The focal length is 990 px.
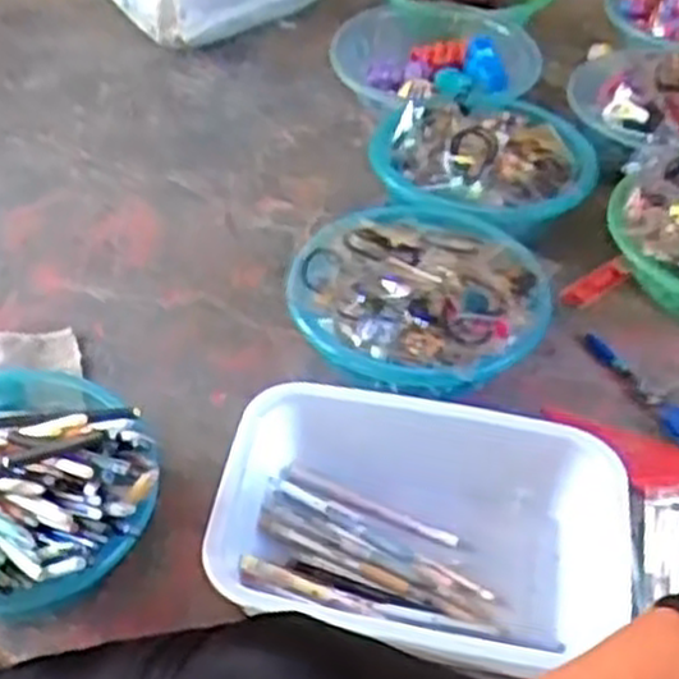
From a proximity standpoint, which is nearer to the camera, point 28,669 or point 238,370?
point 28,669

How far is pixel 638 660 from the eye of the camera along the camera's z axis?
336 mm

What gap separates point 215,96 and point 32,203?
0.34 m

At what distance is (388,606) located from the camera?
0.73 metres

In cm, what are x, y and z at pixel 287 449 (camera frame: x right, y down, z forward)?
(-4.5, 9.2, 82.2)

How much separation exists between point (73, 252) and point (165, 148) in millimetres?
233

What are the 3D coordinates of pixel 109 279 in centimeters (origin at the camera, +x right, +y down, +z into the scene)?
(-24.4, -6.3, 103.1)

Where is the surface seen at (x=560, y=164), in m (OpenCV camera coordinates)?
(0.227, -0.181, 1.087)

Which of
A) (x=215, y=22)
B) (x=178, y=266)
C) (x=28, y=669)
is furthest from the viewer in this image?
(x=215, y=22)

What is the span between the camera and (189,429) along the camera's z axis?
0.87 metres

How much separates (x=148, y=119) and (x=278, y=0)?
12.31 inches

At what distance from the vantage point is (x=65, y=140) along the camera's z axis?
48.31 inches

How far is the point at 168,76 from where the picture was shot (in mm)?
1359

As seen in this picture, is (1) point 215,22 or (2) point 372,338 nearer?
(2) point 372,338

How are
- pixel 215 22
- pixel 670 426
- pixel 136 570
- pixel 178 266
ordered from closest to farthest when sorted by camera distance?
1. pixel 136 570
2. pixel 670 426
3. pixel 178 266
4. pixel 215 22

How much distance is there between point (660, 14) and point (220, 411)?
2.721 feet

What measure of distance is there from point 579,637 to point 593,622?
0.060 ft

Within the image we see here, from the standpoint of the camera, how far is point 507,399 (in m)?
0.90

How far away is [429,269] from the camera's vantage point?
901 millimetres

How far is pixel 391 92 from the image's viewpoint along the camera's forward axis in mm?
1247

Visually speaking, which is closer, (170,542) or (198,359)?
(170,542)

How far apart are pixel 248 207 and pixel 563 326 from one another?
1.250 feet

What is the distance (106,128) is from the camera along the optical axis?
4.149 feet
